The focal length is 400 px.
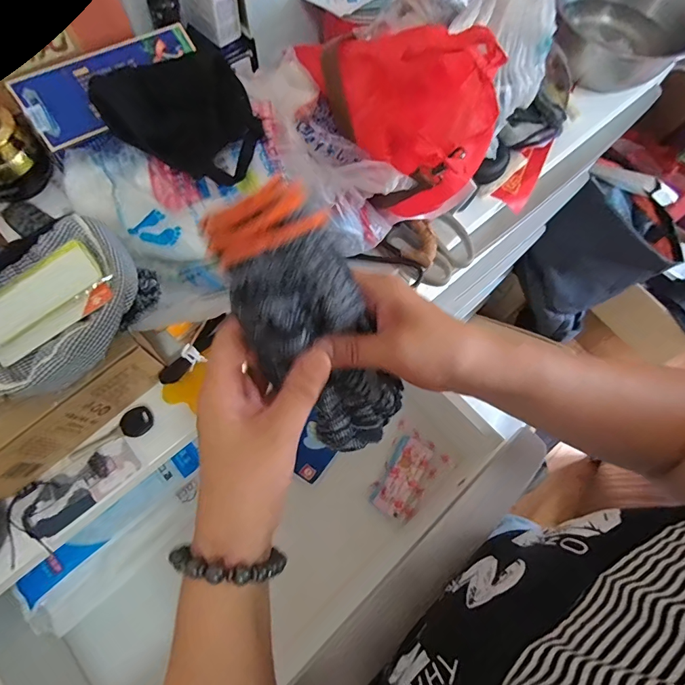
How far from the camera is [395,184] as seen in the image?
0.33m

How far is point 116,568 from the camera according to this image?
442 millimetres

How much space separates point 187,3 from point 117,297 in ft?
1.13

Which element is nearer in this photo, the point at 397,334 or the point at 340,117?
the point at 397,334

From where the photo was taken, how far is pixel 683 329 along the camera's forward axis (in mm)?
1147

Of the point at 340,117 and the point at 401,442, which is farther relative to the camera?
the point at 401,442

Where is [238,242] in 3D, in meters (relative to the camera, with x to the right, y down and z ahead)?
(-0.050, -0.048, 0.193)

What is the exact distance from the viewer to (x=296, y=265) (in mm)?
203

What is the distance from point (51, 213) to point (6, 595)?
1.213 feet

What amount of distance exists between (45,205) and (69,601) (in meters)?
0.40

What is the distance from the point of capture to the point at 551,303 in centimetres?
109.9

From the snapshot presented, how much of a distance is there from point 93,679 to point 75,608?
8.6 cm

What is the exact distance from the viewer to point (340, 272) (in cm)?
21.8

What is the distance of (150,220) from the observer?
0.34 m

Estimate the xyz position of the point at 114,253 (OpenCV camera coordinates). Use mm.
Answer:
(-166, -65, 291)

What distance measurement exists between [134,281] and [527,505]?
1249 mm

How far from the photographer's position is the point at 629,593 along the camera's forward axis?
21.4cm

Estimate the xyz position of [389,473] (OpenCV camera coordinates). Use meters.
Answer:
(0.060, 0.166, 0.510)

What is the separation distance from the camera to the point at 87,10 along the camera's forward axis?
349 millimetres

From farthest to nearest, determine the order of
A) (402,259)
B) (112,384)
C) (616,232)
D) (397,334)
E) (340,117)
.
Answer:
1. (616,232)
2. (402,259)
3. (340,117)
4. (112,384)
5. (397,334)

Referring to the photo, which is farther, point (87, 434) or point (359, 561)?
point (359, 561)

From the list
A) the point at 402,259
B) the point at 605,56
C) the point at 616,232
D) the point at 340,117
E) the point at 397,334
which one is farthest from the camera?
the point at 616,232
